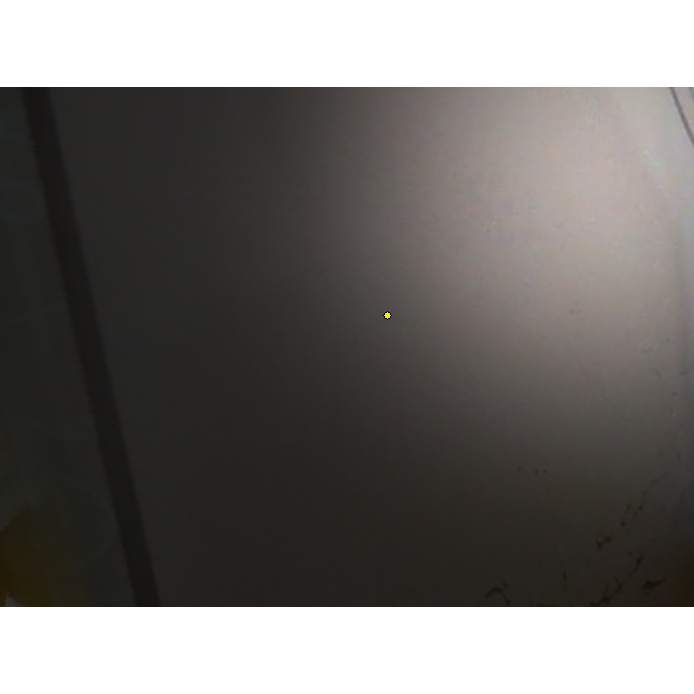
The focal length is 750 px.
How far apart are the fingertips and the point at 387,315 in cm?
4.2

